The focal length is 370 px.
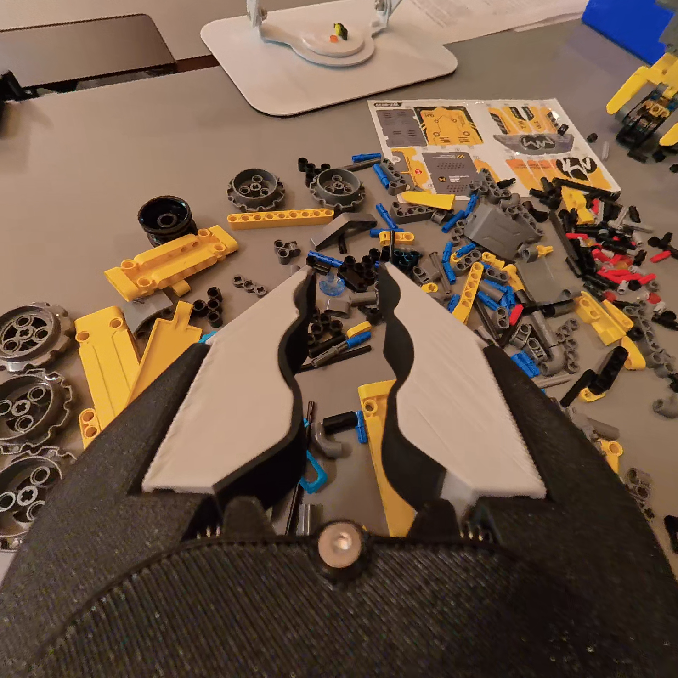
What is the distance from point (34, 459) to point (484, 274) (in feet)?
0.84

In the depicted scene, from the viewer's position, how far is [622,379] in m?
0.22

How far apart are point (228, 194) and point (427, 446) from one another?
0.771 ft

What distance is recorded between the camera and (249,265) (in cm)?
23.6

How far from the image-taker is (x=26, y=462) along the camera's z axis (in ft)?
0.55

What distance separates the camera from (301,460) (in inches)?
3.20

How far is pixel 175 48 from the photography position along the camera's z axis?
1.091ft

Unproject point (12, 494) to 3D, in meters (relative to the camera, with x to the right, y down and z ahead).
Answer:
(-0.136, 0.063, 0.164)

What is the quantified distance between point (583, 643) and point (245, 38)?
463 millimetres

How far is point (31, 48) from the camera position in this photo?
315 millimetres

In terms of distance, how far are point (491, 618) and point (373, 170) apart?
0.29 metres

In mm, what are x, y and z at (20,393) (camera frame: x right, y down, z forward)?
(-153, 24, 184)

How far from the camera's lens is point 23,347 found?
19.2 cm

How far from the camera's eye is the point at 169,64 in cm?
32.4

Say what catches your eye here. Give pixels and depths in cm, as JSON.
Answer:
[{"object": "grey table", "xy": [72, 179], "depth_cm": 25.4}]
